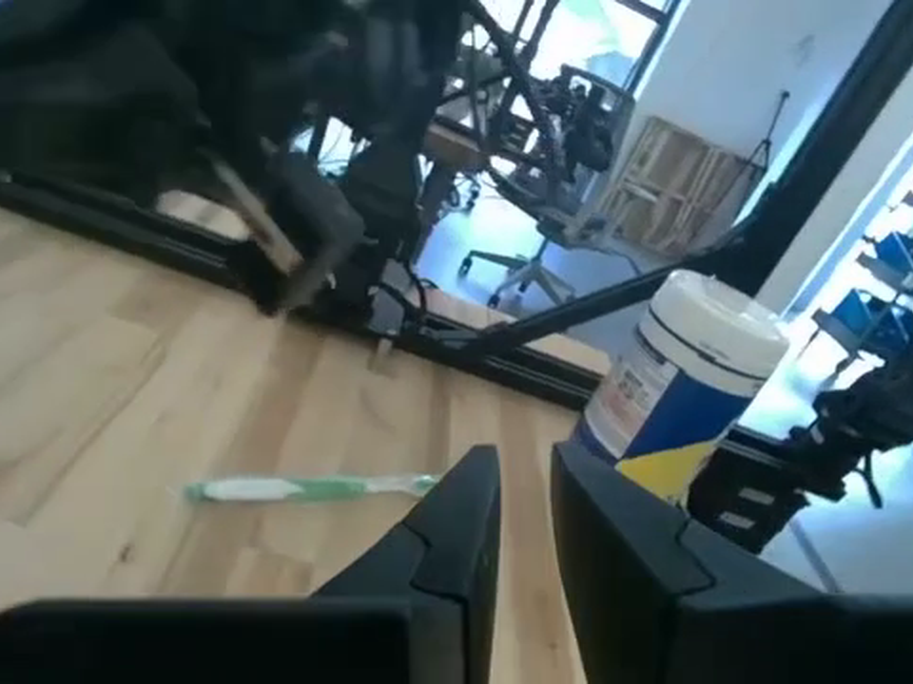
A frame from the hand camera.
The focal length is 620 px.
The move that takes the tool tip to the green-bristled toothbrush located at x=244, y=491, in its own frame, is 16.2 cm left, 17.1 cm down and 25.1 cm forward.
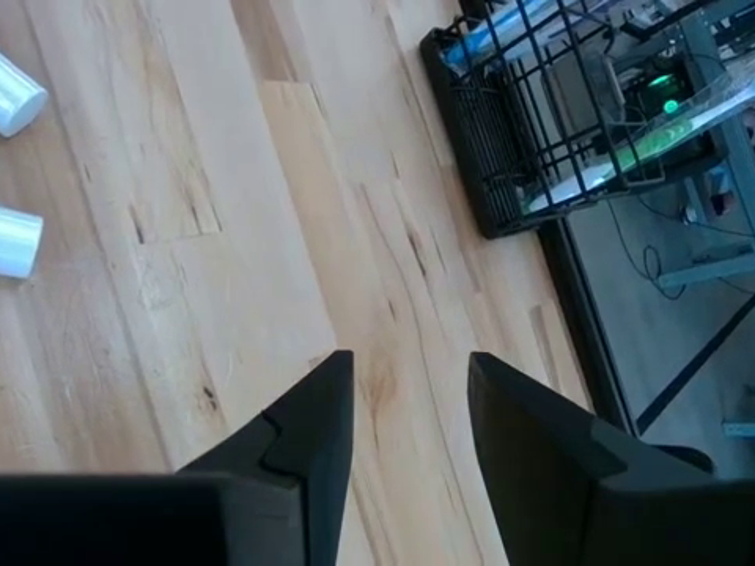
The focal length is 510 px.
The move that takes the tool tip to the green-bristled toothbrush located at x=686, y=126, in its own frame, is 19.2 cm right, 3.6 cm up and 23.9 cm forward.
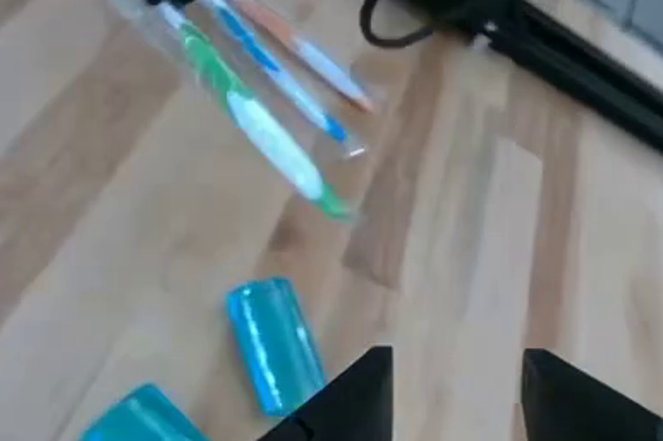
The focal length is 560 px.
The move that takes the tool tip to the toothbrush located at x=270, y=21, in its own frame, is 10.7 cm left, 8.5 cm up and 33.8 cm forward.
